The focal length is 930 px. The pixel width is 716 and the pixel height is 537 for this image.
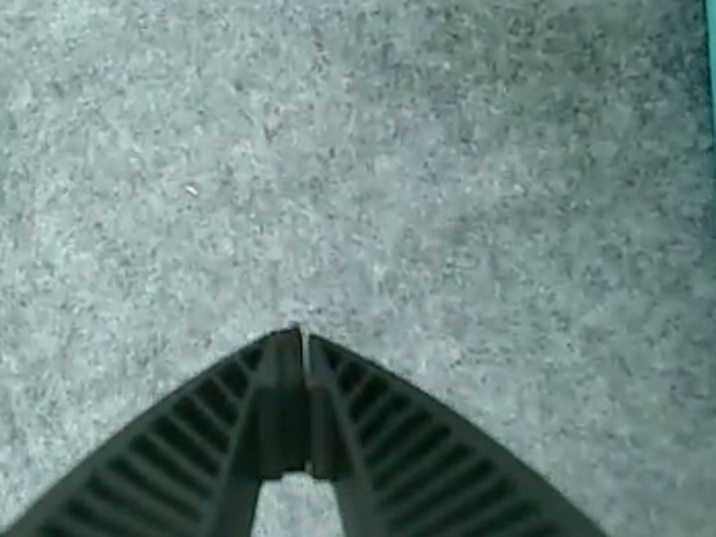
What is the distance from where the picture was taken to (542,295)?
9.70 inches

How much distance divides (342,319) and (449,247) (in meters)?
0.04

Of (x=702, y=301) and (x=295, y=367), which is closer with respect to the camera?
(x=295, y=367)

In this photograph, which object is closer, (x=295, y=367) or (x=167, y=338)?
(x=295, y=367)

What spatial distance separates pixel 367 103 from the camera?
0.811ft

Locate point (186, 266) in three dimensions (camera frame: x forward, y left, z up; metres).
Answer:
(0.256, 0.047, 0.001)

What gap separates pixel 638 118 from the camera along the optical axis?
24.1 centimetres

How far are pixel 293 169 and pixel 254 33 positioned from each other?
0.04 m

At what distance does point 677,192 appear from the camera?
24.1 centimetres

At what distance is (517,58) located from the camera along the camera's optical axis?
0.795 ft

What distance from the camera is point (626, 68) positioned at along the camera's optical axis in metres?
0.24

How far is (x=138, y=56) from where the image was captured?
254 millimetres

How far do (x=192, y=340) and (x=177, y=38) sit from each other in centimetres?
8.4

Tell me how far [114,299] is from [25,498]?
6.1 cm

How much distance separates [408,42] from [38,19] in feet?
0.34

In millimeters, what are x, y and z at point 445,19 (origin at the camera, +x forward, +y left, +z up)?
(243, -23, 66)

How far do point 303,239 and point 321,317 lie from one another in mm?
22

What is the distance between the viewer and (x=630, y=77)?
240 millimetres

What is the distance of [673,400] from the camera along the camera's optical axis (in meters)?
0.24

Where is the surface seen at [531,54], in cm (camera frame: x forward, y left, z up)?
(24.2, -4.6, 5.7)
